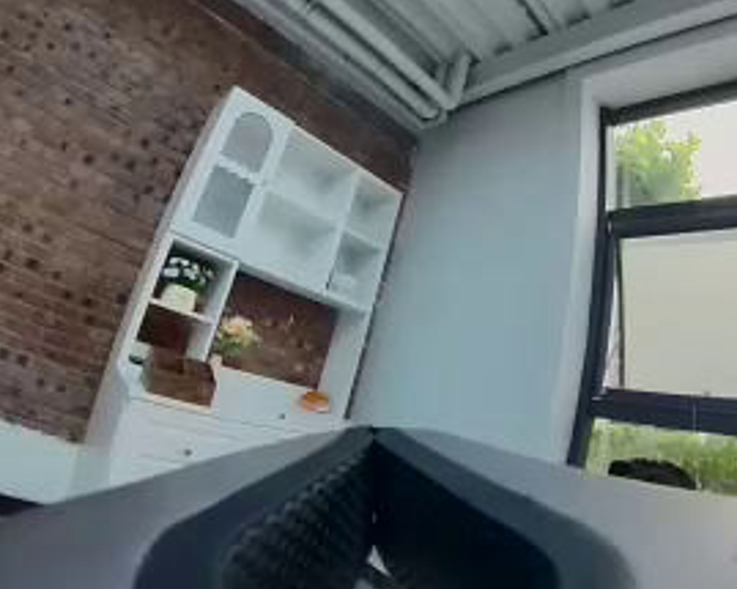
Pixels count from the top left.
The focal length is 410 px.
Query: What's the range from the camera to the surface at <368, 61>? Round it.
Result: Roughly 200cm
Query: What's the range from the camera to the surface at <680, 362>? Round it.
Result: Roughly 153cm
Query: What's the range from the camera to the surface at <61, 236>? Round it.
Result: Roughly 140cm
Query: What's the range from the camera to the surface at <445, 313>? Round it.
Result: Roughly 208cm
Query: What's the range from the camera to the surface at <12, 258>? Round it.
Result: Roughly 129cm
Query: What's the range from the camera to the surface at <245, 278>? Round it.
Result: Roughly 193cm
